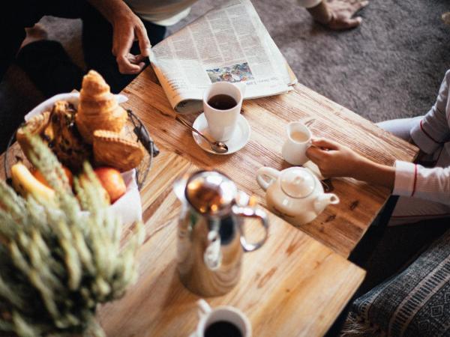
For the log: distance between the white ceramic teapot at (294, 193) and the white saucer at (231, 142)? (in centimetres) Approximately 27 centimetres.
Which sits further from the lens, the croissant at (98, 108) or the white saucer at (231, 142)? That would be the white saucer.
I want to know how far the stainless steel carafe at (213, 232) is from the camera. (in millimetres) Depth: 1201 millimetres.
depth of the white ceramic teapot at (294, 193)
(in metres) I'd say 1.47 metres.
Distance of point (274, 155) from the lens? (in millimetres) It's roughly 1674 millimetres from the lens.
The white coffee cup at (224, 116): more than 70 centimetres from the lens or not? yes
